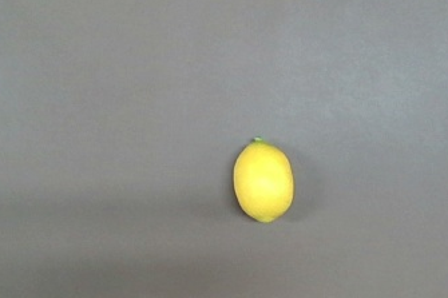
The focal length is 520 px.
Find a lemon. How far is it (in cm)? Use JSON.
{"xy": [262, 177], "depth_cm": 54.0}
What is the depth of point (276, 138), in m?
0.585
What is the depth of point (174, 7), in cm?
57.7
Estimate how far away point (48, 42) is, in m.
0.585
